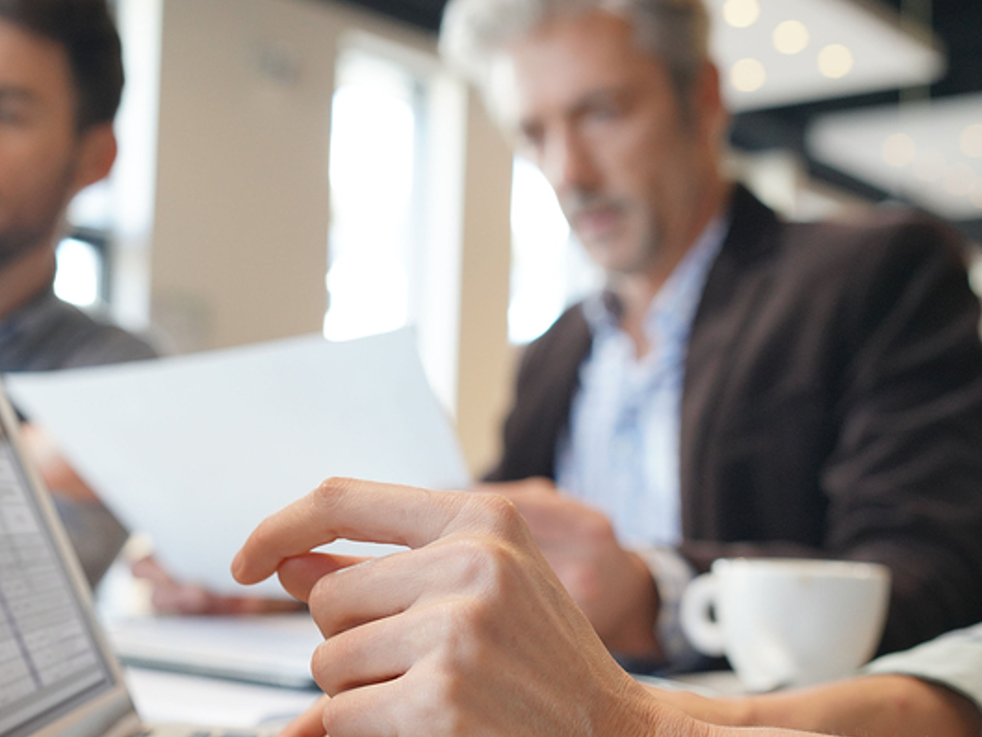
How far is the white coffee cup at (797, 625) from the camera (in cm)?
77.8
